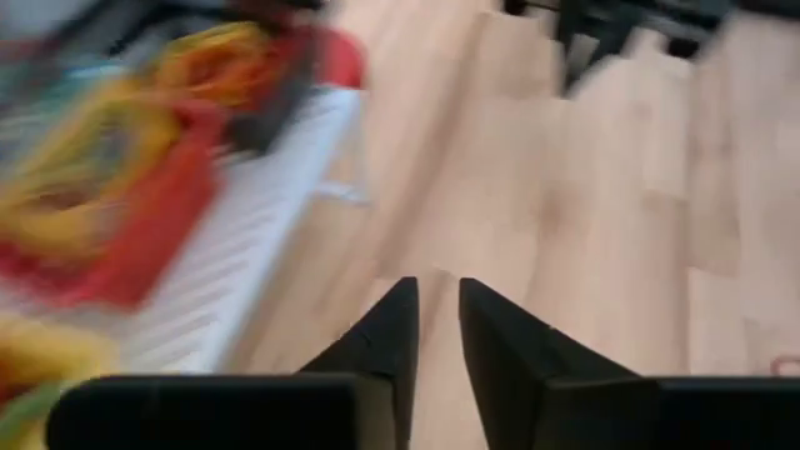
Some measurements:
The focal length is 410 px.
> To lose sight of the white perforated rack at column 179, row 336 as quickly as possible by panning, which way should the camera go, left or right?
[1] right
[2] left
[1] right
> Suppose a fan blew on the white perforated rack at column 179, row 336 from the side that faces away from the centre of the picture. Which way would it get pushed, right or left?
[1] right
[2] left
[1] right
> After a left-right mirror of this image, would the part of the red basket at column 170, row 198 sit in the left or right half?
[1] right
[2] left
[1] right
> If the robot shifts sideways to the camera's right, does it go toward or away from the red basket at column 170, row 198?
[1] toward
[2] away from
[2] away from
